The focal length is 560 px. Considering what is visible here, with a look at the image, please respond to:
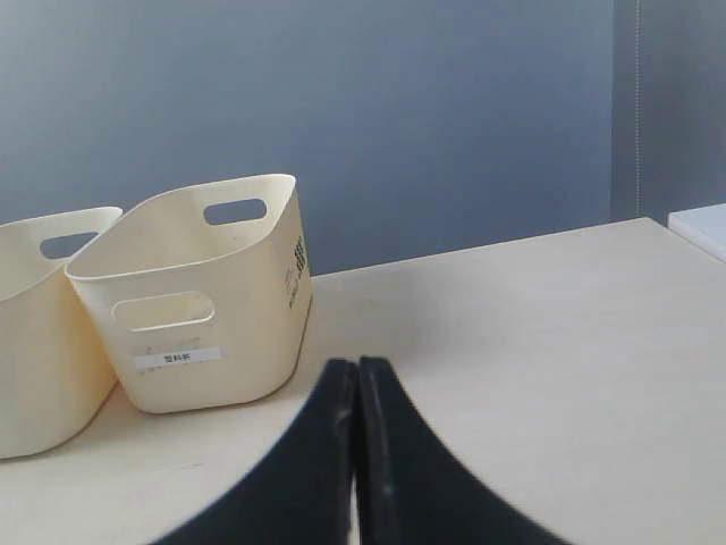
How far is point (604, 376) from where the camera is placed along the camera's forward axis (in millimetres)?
444

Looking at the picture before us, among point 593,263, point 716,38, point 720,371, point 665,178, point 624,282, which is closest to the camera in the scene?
point 720,371

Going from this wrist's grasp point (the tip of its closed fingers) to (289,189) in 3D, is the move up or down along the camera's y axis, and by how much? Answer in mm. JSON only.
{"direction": "up", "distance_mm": 96}

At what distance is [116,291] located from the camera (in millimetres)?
431

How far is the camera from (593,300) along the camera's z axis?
549 mm

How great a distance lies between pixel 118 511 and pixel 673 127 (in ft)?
2.835

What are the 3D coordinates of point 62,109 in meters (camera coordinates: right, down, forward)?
(-0.479, -0.224, 0.907)

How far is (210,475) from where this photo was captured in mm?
417

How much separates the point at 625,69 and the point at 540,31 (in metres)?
0.151

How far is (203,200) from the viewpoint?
0.651 meters

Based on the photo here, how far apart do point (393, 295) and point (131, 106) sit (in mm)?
570

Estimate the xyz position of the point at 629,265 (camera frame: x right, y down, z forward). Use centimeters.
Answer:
(28.6, 1.7, 60.1)

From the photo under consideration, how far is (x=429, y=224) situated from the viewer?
1009mm

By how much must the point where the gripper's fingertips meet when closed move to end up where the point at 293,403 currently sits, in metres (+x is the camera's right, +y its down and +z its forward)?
(-0.057, 0.100, 0.358)

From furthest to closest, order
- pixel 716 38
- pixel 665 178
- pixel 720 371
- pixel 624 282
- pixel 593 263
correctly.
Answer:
pixel 665 178 → pixel 716 38 → pixel 593 263 → pixel 624 282 → pixel 720 371

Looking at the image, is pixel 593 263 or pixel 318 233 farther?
pixel 318 233

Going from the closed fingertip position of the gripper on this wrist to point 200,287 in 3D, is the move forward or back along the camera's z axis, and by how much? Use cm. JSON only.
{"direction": "forward", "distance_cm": 31.0}

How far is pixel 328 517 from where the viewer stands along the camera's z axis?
0.064 metres

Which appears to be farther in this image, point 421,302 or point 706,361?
point 421,302

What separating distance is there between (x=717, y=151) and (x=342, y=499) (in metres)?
0.890

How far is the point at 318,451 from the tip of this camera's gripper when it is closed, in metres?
0.040

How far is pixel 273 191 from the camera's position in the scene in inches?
25.01

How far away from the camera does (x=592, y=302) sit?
21.47 inches

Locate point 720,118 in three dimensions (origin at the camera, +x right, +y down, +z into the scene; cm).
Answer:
(49.0, -17.7, 76.9)

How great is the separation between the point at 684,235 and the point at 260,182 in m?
0.493

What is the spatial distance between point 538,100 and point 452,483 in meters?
0.948
